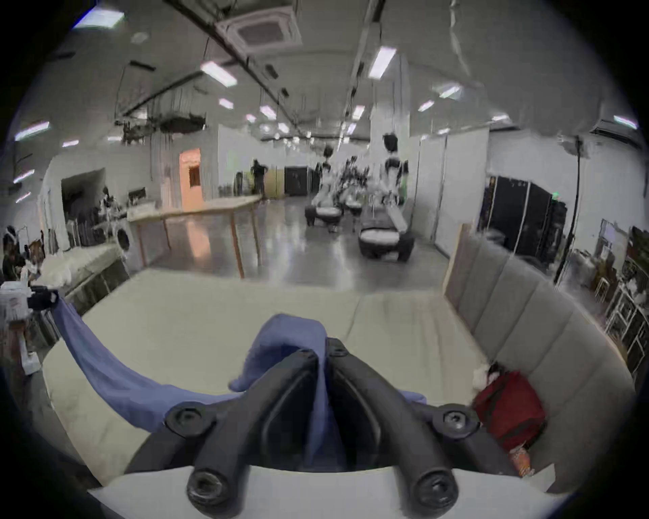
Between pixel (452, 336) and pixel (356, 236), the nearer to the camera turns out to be pixel (452, 336).
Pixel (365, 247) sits 2.34 meters from the camera.
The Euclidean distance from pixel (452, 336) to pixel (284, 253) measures 2.29 meters.
